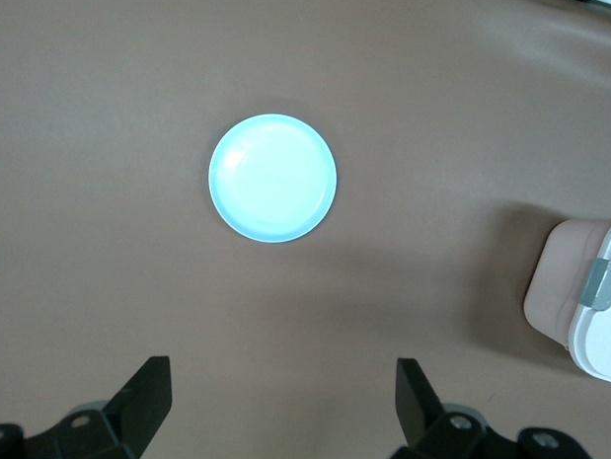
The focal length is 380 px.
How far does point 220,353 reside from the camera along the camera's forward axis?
23.42 inches

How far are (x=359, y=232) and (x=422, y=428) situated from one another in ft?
1.609

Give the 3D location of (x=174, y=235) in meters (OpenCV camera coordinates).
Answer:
(-0.195, 0.009, 0.569)

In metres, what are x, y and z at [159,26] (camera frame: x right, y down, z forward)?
(-0.205, -0.286, 0.538)

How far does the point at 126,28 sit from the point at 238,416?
23.72 inches

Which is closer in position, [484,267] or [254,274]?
[254,274]

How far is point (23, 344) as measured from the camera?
56.2cm

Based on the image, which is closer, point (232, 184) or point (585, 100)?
point (232, 184)

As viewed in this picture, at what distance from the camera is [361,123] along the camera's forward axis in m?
0.583

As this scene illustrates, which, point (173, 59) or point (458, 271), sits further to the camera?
point (458, 271)

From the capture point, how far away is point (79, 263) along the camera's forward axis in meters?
0.559

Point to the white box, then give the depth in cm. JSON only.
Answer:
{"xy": [580, 291], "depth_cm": 50.6}

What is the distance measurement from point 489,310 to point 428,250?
15.3 cm

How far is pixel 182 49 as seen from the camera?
544 millimetres

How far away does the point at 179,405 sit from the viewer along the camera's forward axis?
59.7 cm

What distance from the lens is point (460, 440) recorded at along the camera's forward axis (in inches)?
3.81

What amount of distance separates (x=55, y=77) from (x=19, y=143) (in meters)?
0.106

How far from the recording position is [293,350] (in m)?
0.607
